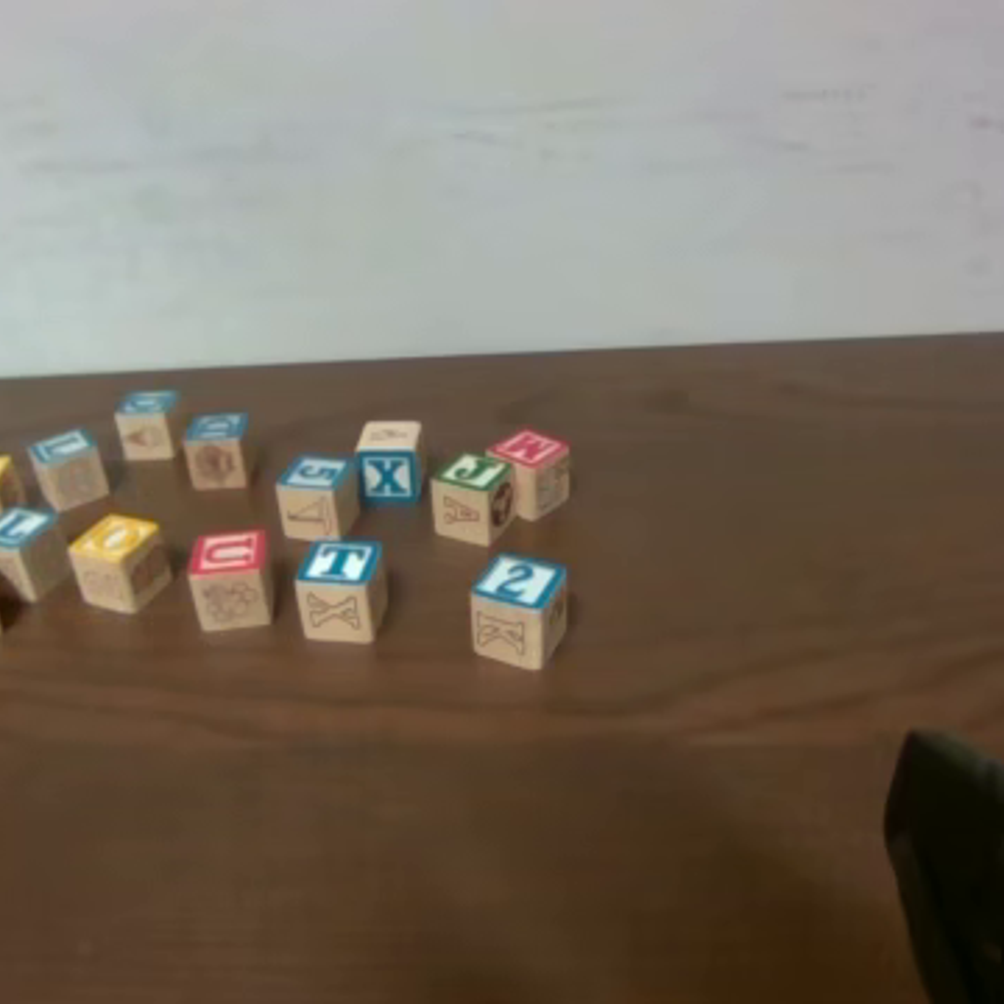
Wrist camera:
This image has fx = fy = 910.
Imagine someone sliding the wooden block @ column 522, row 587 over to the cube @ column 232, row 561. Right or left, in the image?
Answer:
left
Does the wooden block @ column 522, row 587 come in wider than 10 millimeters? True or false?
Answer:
True.
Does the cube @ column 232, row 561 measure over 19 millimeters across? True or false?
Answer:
True.
